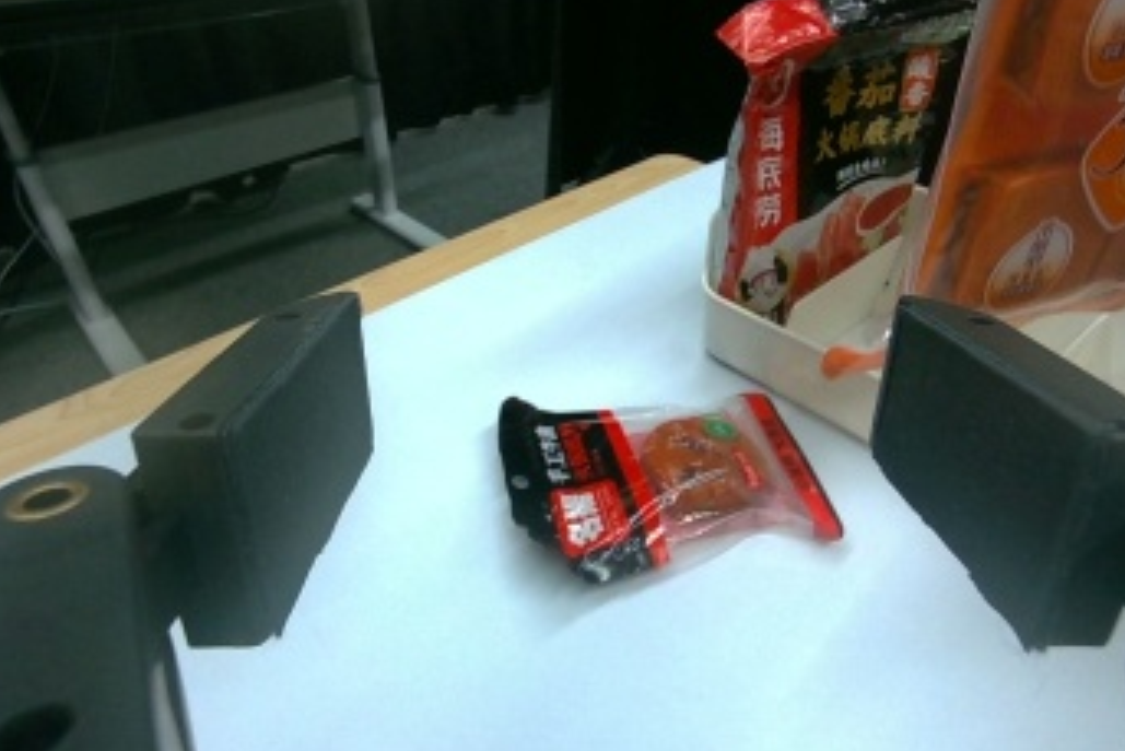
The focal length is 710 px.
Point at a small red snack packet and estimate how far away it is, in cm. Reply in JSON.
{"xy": [634, 480], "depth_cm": 33.9}
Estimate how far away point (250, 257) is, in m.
1.853
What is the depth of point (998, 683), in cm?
28.1
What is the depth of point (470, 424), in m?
0.393
